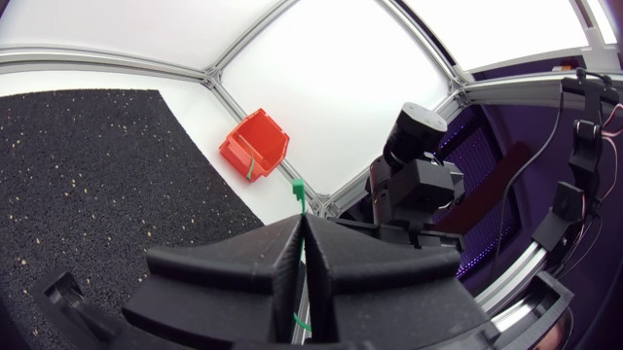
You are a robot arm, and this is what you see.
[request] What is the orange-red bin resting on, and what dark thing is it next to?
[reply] On the white surface, next to the black mat
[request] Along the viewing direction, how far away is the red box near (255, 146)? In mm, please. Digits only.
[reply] 737
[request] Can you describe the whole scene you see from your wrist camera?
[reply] My dark gripper fingers reach in from the bottom, with something thin and bright green at their tips. Beyond them are a speckled black mat and an orange-red bin on a white surface, enclosed by white panels in a metal frame. On the right are black robotic parts, cables and a purple-lit area.
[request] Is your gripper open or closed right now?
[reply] Closed, or very nearly so
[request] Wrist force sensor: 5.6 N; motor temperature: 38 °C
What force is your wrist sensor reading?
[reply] 5.6 N
